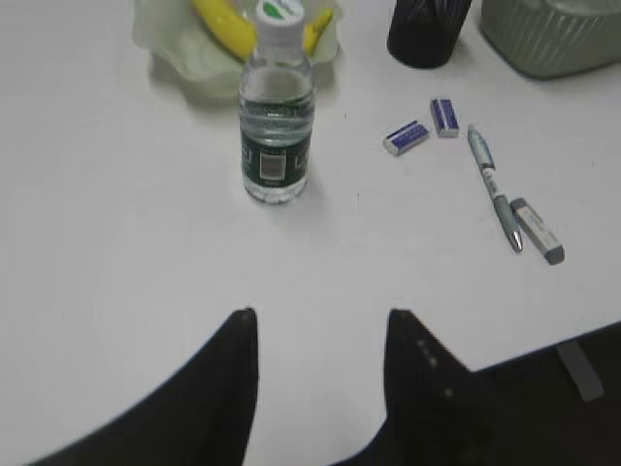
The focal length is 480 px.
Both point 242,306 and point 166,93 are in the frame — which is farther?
point 166,93

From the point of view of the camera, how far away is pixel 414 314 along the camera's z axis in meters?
0.378

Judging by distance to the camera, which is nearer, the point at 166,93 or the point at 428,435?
the point at 428,435

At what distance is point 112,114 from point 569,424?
0.958 metres

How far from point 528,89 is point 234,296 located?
1.333 ft

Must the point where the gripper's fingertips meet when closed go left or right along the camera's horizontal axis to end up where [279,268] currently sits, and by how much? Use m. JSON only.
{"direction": "left", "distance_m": 0.028}

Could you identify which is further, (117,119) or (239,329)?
(117,119)

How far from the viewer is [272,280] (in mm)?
382

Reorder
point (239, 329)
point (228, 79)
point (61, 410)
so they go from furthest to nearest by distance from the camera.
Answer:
point (228, 79) > point (61, 410) > point (239, 329)

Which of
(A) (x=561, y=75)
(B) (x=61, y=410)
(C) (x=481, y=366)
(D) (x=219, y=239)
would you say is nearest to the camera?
(B) (x=61, y=410)

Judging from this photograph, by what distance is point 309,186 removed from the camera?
440 millimetres

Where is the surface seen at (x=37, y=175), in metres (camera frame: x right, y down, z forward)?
(-0.239, -0.034, 0.421)

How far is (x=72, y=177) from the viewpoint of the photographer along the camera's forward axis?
1.388 ft

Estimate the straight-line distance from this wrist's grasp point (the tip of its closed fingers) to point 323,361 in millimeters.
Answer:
240

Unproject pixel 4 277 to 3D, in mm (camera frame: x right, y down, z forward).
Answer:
(-233, 48, 365)

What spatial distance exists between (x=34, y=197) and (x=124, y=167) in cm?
7.6

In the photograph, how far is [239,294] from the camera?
0.373m

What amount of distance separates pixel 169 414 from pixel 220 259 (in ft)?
1.049

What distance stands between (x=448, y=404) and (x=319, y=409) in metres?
0.273

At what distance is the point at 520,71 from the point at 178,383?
1.904ft

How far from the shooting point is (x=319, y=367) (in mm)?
346

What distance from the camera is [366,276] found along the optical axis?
392 mm

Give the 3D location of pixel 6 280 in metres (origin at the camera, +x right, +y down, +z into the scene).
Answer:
(-0.230, 0.050, 0.364)

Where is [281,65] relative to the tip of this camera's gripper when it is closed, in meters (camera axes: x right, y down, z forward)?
(-0.022, -0.134, 0.196)

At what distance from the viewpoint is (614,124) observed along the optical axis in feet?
1.714

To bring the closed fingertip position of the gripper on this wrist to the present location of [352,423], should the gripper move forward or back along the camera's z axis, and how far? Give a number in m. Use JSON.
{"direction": "forward", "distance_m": 0.206}

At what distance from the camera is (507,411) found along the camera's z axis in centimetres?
7.6
